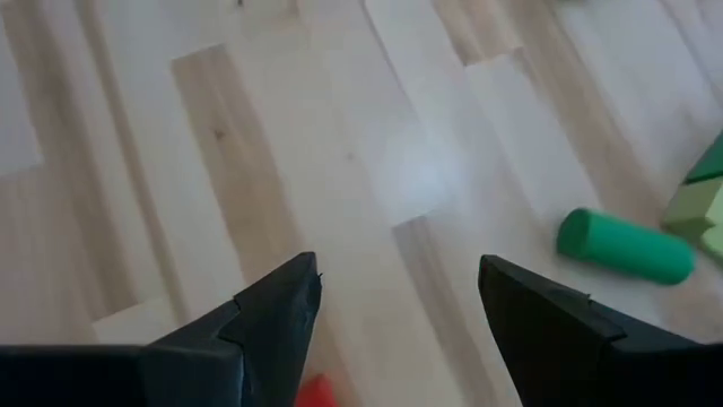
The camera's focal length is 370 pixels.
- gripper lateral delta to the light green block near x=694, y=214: 178 mm to the right
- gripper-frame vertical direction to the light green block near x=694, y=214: down
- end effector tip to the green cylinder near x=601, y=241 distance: 146 mm
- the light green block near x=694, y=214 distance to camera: 210 mm
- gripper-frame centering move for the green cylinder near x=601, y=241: 116 mm to the right, 32 mm down
